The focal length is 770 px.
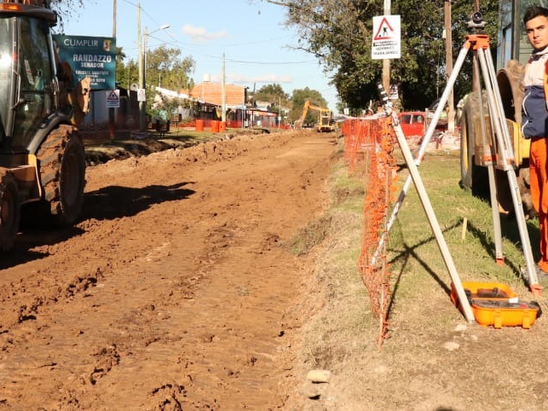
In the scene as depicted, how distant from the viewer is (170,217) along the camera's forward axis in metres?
10.9

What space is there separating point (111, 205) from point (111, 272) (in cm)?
474

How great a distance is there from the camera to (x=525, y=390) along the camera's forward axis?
149 inches

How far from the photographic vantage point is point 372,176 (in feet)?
20.4

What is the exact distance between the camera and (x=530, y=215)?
7945 mm

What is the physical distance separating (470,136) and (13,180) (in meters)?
5.32

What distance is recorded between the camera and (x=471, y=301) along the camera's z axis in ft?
16.1

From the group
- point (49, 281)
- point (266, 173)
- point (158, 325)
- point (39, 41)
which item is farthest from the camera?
point (266, 173)

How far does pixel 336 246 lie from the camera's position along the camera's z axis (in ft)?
26.3

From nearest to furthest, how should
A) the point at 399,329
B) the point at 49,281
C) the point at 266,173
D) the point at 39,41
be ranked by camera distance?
1. the point at 399,329
2. the point at 49,281
3. the point at 39,41
4. the point at 266,173

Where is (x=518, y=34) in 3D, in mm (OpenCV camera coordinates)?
(2963, -2065, 9067)

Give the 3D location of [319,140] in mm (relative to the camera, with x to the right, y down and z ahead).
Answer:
(2206, -3180, 37301)

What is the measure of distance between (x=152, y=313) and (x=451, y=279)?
2.34m

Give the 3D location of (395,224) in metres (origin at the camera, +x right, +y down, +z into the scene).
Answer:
(1.32, 0.20, 8.30)

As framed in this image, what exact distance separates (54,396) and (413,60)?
29735 mm

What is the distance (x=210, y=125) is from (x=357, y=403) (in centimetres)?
4758

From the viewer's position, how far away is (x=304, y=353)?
202 inches

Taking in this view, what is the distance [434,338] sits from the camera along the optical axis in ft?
15.2

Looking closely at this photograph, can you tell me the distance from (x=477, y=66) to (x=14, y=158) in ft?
18.6

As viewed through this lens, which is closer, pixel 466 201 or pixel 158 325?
pixel 158 325

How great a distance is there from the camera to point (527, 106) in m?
5.67

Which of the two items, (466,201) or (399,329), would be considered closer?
(399,329)

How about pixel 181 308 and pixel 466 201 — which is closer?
pixel 181 308
